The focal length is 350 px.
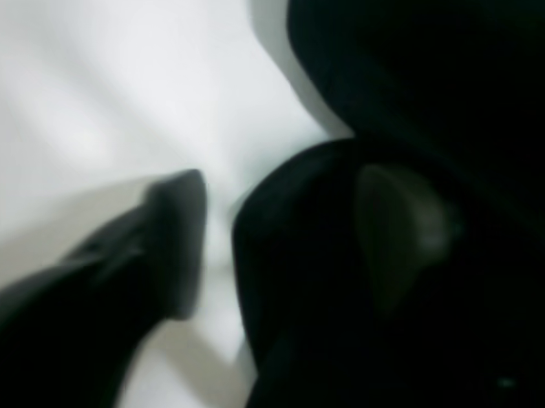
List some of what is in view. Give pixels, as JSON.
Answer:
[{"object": "T-shirt", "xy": [491, 105]}]

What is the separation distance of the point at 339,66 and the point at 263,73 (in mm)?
28

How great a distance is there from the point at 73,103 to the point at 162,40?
0.115 feet

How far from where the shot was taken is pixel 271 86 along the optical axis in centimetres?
11.3

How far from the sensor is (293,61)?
113 mm

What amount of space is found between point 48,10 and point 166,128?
0.05 m

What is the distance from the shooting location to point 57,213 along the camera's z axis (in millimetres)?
119

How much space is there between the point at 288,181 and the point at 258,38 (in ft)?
0.16

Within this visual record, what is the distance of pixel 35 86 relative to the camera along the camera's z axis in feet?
0.39

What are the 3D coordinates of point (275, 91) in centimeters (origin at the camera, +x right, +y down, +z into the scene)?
(0.1, -3.6, 11.3)

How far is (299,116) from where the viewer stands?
112 mm

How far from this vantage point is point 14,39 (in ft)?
0.39

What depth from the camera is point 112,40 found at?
11.6 centimetres

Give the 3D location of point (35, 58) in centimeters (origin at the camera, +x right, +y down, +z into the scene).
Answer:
(-7.5, -4.7, 11.8)

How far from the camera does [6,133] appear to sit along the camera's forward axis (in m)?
0.12
